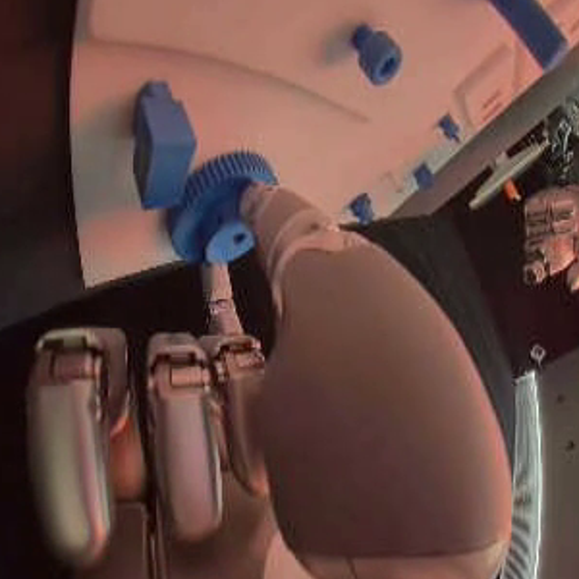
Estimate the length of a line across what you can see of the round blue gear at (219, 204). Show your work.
Actual size ≈ 5.2 cm
Edge pixels: (198, 261), (240, 151)
Size in the image = √((240 − 198)² + (261 − 151)²) = 118 px
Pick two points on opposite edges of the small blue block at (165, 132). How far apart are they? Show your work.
Actual size ≈ 3.0 cm
Edge pixels: (165, 83), (165, 207)
Size in the image = 207 − 83 = 124 px
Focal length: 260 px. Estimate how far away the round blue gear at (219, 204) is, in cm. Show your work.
Depth = focal length × actual size / size in the image = 260 × 5.2 / 118 = 11.5 cm
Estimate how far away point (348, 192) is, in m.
0.216
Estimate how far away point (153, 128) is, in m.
0.052
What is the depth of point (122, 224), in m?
0.099
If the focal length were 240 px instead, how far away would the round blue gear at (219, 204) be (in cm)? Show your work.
Depth = focal length × actual size / size in the image = 240 × 5.2 / 118 = 10.6 cm
